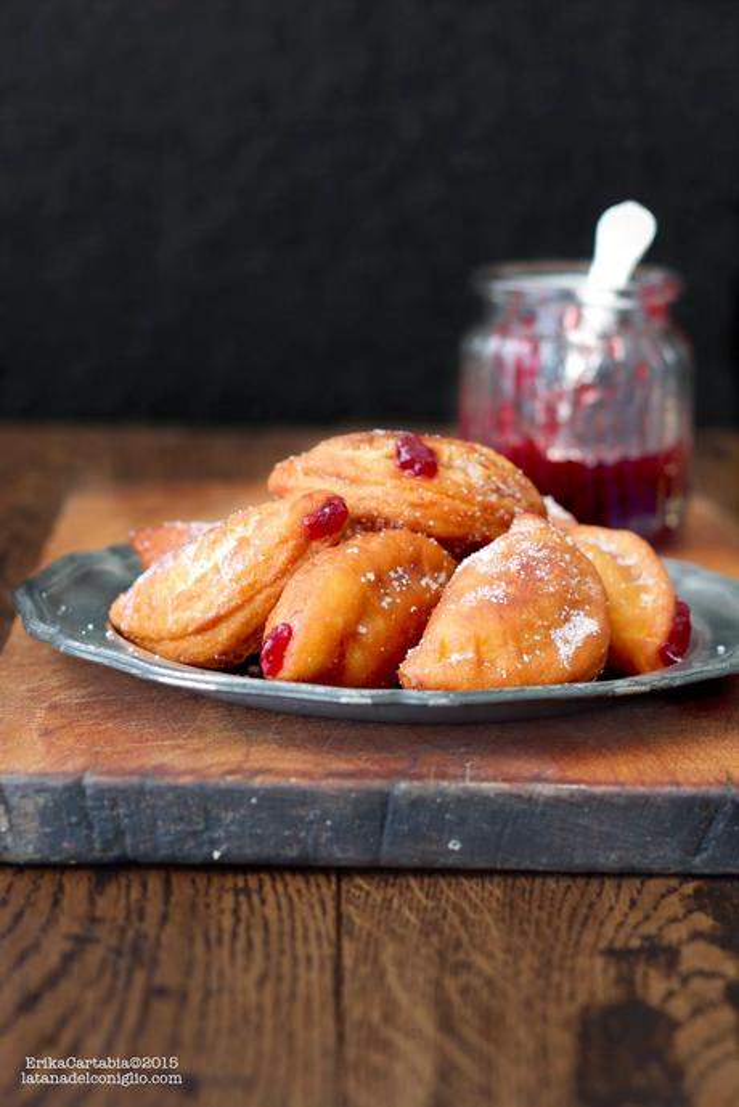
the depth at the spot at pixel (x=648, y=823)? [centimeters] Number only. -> 64.2
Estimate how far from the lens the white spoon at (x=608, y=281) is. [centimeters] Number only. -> 87.6
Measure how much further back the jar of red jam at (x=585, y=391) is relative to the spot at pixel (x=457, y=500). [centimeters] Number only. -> 21.8
